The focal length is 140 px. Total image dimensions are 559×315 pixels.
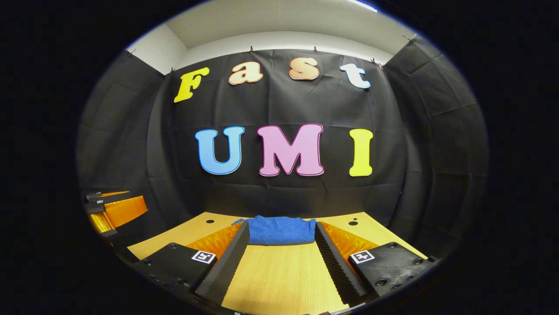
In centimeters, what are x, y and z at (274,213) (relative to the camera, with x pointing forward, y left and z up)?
(79.5, 4.0, -36.1)

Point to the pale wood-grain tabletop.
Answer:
[279, 275]

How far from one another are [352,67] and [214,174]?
49.11 inches

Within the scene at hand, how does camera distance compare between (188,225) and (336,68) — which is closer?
(188,225)

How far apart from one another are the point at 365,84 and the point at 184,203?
1621 mm

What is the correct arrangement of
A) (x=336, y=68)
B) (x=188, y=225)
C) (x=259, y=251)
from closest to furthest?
(x=259, y=251) < (x=188, y=225) < (x=336, y=68)

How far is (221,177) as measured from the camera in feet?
2.56

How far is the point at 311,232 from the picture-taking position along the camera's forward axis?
0.58 metres

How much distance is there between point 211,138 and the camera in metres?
0.75

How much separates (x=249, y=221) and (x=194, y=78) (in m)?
1.17

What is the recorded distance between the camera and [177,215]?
756 millimetres

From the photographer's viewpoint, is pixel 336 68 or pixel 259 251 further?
pixel 336 68

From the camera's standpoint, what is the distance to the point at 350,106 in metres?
0.69

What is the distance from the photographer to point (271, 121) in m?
0.73

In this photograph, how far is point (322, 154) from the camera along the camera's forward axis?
0.72 meters

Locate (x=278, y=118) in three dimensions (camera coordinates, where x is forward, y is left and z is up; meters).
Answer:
(0.724, 0.009, 0.261)

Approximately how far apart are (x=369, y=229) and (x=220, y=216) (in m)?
0.89

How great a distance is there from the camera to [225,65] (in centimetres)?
69.3
